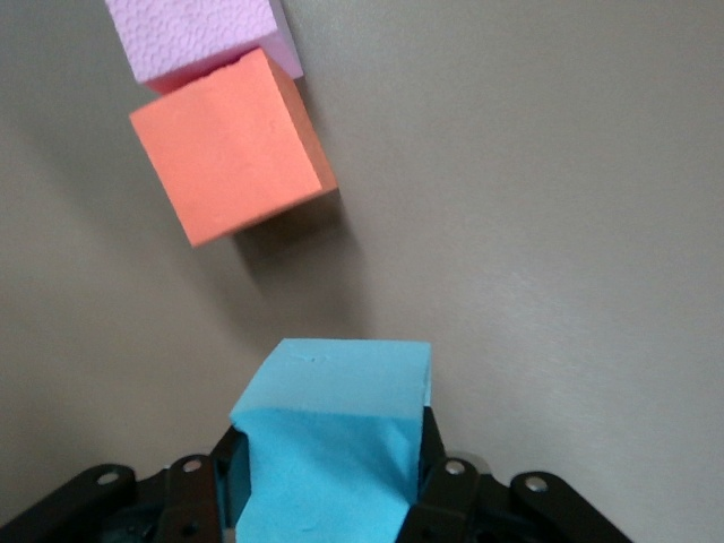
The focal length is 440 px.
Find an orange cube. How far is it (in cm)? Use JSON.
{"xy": [232, 146], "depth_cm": 17.8}
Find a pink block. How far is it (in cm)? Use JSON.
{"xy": [177, 40], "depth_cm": 16.7}
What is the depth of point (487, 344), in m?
0.25
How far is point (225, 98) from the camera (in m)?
0.17
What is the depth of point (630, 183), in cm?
23.0
